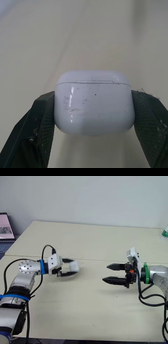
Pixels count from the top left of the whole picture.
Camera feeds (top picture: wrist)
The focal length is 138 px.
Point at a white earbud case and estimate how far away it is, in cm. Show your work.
Pixel: (94, 102)
Endpoints: (54, 102), (132, 102)
Apparent span = 132 - 54 = 78 px
Physical span ~ 4.8 cm
Depth = focal length * physical span / apparent span = 138 * 4.8 / 78 = 8.5 cm
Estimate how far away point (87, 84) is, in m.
0.08
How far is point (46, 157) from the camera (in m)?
0.07
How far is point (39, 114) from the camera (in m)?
0.07
